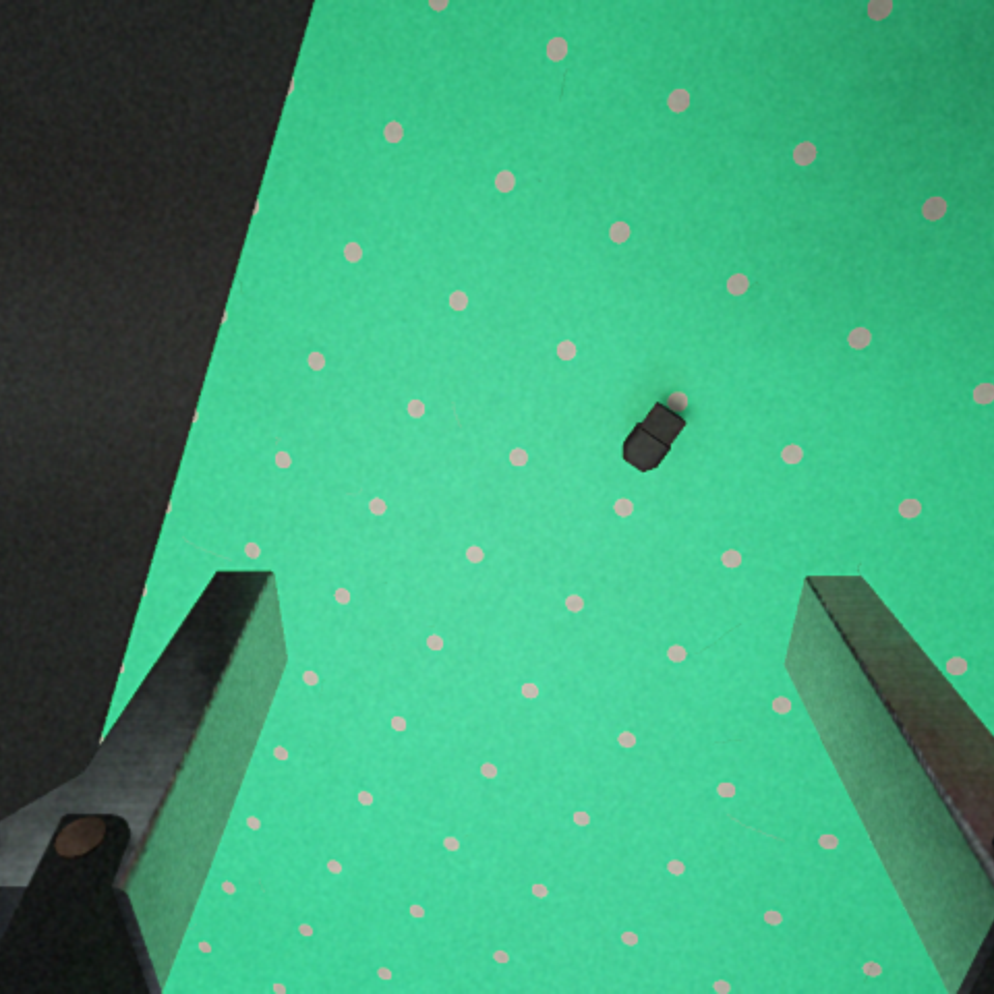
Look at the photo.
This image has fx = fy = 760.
For the fingers to point straight at the spot at pixel (502,85), how much horizontal and vertical travel is needed? Round it. Answer: 1 centimeter left and 8 centimeters up
I need the distance from the fingertips to the spot at pixel (827,172). Round it. Answer: 29 centimeters
how far do the fingers have to go forward to get to the spot at pixel (502,85)
Round it. Answer: 29 centimeters
Need to know: does aligning with the plug require a leftward move of the jaws? Answer: No
Please report the distance between the fingertips and the spot at pixel (456,197). Round it. Answer: 29 centimeters
Give the depth of the plug relative to the camera. Round it. Answer: 36 centimeters
